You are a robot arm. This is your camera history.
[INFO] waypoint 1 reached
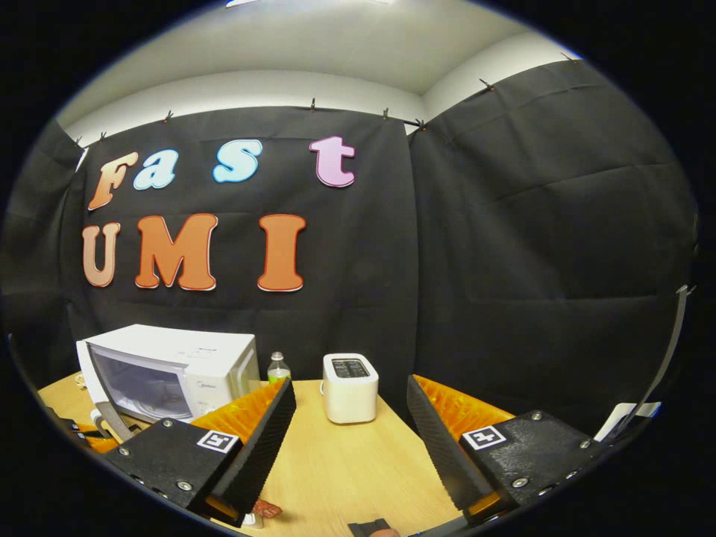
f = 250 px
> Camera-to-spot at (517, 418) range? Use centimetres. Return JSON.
{"value_cm": 6.7}
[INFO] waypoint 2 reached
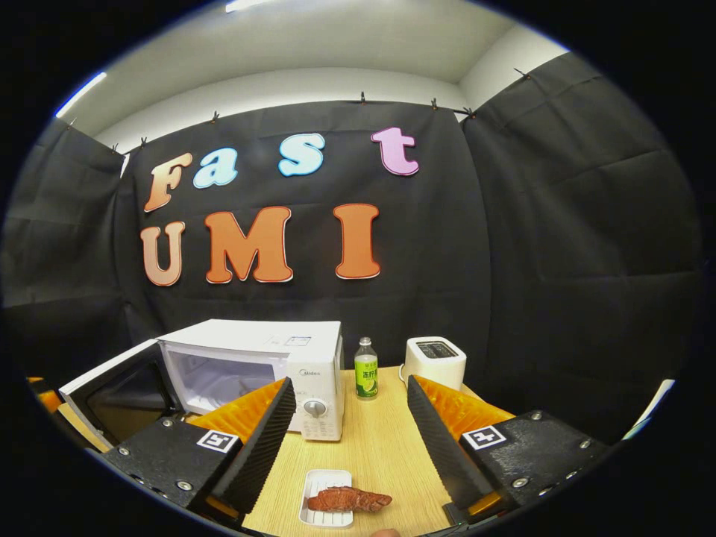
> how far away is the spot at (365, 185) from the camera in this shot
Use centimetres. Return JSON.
{"value_cm": 87.9}
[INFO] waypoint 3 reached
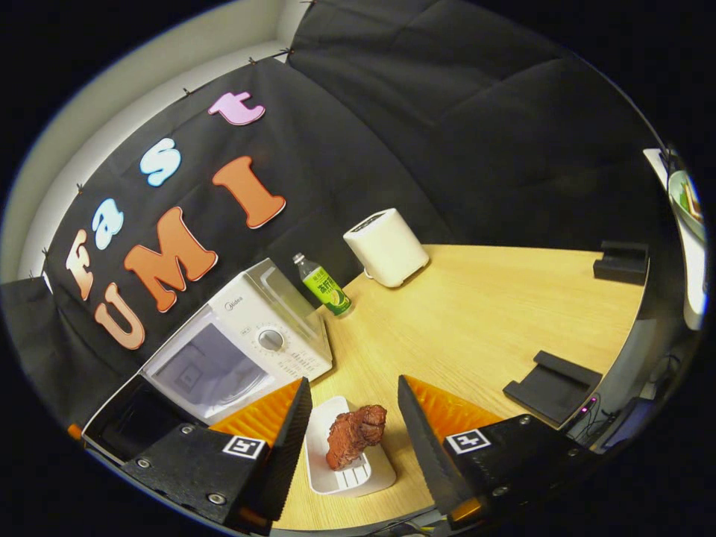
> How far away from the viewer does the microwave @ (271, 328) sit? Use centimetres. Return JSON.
{"value_cm": 33.8}
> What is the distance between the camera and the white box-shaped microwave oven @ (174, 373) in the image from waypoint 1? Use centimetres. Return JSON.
{"value_cm": 29.2}
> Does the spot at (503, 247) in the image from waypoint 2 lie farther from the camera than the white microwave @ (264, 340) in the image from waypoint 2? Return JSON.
{"value": true}
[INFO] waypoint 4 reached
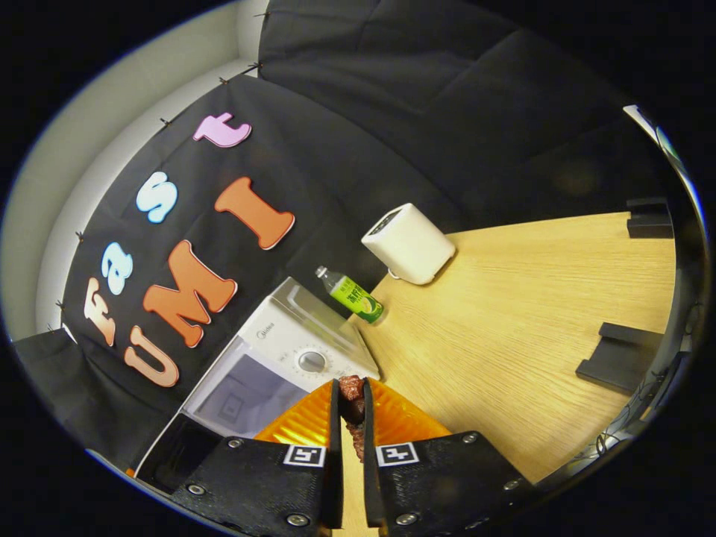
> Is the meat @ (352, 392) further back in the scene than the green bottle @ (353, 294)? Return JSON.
{"value": false}
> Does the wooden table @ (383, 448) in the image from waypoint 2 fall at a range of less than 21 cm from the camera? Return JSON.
{"value": false}
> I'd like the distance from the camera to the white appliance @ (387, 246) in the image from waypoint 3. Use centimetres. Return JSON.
{"value_cm": 48.9}
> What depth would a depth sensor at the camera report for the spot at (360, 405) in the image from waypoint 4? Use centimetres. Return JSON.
{"value_cm": 10.7}
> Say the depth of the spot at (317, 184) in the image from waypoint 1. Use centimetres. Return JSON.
{"value_cm": 88.3}
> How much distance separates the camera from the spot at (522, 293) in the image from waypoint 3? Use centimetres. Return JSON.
{"value_cm": 25.5}
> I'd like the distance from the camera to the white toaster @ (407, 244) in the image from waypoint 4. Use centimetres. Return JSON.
{"value_cm": 45.9}
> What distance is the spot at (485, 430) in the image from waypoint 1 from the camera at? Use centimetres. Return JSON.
{"value_cm": 6.6}
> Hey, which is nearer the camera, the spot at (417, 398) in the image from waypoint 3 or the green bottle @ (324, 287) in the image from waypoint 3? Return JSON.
{"value": "spot at (417, 398) in the image from waypoint 3"}
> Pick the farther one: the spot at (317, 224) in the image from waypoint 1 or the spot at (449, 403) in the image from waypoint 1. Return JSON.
{"value": "spot at (317, 224) in the image from waypoint 1"}
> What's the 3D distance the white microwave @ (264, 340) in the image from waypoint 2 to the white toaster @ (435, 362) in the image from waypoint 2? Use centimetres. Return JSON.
{"value_cm": 38.1}
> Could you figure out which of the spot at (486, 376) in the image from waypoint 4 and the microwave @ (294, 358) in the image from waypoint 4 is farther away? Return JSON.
{"value": "microwave @ (294, 358) in the image from waypoint 4"}
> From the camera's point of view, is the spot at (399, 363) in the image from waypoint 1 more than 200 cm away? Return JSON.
{"value": false}
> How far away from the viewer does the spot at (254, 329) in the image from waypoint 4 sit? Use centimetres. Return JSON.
{"value_cm": 30.2}
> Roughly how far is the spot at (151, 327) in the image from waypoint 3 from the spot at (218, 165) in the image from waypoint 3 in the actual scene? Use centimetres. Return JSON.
{"value_cm": 79.4}
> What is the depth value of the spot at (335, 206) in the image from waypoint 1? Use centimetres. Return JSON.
{"value_cm": 90.7}
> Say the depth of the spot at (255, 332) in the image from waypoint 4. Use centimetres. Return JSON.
{"value_cm": 30.2}
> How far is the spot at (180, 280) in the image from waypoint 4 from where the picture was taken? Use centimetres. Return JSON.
{"value_cm": 69.6}
